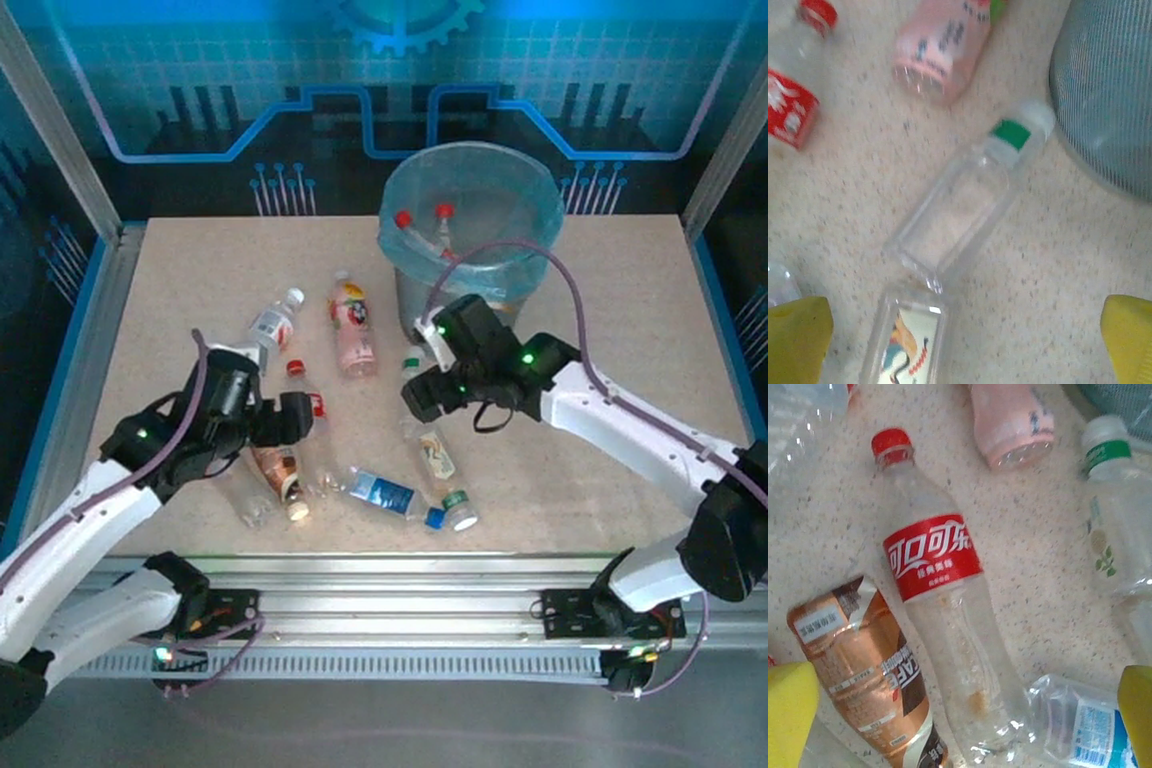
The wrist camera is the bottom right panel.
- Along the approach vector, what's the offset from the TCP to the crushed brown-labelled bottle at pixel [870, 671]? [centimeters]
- 7.9 centimeters
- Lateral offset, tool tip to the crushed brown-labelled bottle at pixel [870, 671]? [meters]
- left by 0.057 meters
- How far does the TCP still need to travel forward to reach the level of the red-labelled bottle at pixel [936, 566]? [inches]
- 5.0 inches
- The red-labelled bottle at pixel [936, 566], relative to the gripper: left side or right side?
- left
